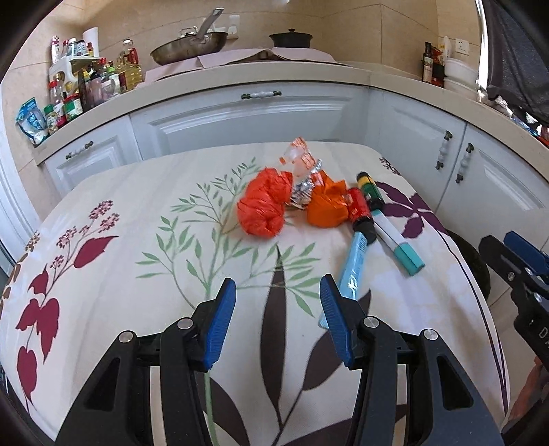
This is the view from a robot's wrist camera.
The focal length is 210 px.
Report the depth value at the spot at pixel (309,64). Answer in cm. Round it. Just the number. -> 48
What's the camera-distance offset of the spot at pixel (229,148) beyond the flowered tablecloth @ (103,206) (cm)? Round it. Just the number. -> 12
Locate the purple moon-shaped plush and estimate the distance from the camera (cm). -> Can't see any purple moon-shaped plush
